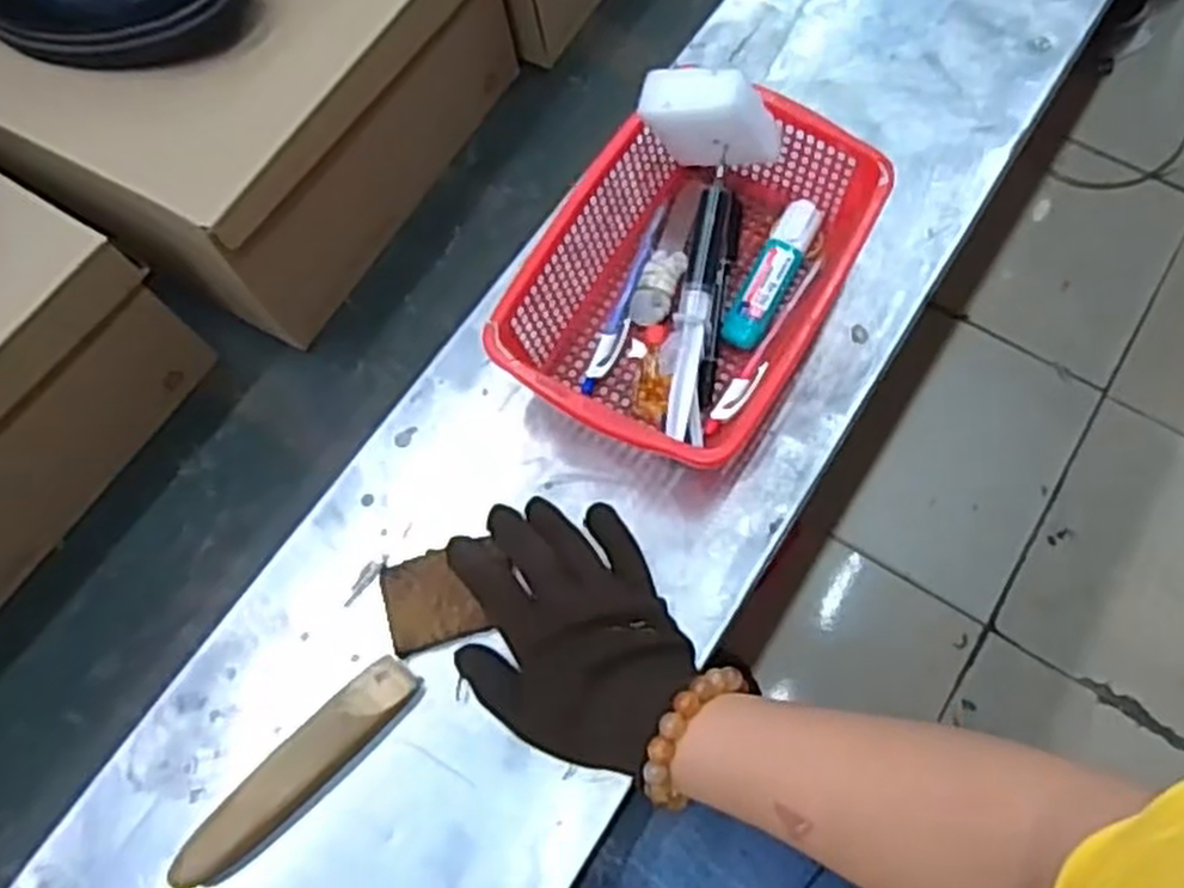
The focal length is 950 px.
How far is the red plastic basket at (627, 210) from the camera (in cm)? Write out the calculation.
Edge pixels: (791, 98), (591, 431)
Actual size parallel to the image plane ≈ 22.4 cm
Size in pixels = √((791 - 591)² + (431 - 98)²) = 388 px
Distance from the camera = focal length · actual size / size in pixels = 950 · 22.4 / 388 = 54.8 cm
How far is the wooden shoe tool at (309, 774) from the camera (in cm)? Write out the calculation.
Edge pixels: (171, 887), (409, 669)
Actual size parallel to the image plane ≈ 15.9 cm
Size in pixels = √((409 - 171)² + (887 - 669)²) = 323 px
Distance from the camera = focal length · actual size / size in pixels = 950 · 15.9 / 323 = 46.8 cm
